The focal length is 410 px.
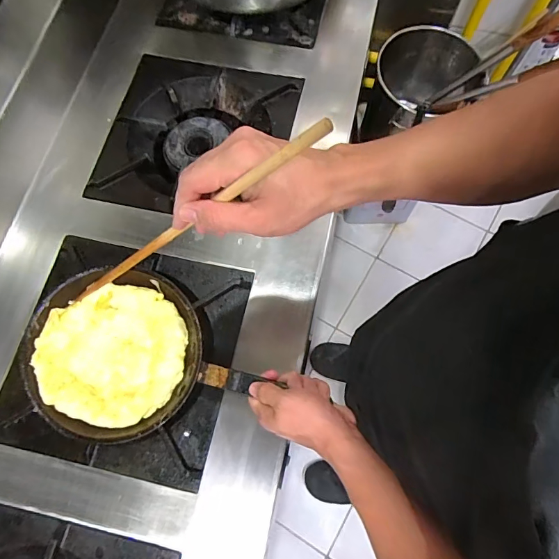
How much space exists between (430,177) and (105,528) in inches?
21.41

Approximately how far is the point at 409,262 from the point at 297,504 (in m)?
0.88

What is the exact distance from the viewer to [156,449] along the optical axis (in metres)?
0.53

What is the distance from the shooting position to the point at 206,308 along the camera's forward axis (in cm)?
57.8

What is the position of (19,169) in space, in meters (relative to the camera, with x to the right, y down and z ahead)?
(-0.544, -0.230, 0.847)

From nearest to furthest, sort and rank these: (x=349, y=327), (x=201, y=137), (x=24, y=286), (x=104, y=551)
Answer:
1. (x=104, y=551)
2. (x=201, y=137)
3. (x=24, y=286)
4. (x=349, y=327)

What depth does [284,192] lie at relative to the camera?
290 millimetres

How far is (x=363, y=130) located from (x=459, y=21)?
36.1 centimetres

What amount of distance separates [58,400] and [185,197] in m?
0.35

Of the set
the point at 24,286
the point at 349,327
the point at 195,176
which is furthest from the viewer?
the point at 349,327

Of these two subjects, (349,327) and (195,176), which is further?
(349,327)

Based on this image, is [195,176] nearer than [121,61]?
Yes

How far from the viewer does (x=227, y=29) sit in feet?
2.38

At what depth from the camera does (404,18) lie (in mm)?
1085

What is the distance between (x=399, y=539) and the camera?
13.57 inches

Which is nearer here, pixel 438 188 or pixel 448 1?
pixel 438 188

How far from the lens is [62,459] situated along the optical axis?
525 mm

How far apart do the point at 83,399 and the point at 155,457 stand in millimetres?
118

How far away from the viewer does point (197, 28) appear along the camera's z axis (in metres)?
0.75

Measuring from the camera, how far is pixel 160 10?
729 millimetres

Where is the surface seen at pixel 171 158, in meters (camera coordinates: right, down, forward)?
(-0.184, -0.207, 0.692)

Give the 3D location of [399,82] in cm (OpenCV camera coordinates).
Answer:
(38.2, -62.8, 129.2)

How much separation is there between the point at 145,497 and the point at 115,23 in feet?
2.48
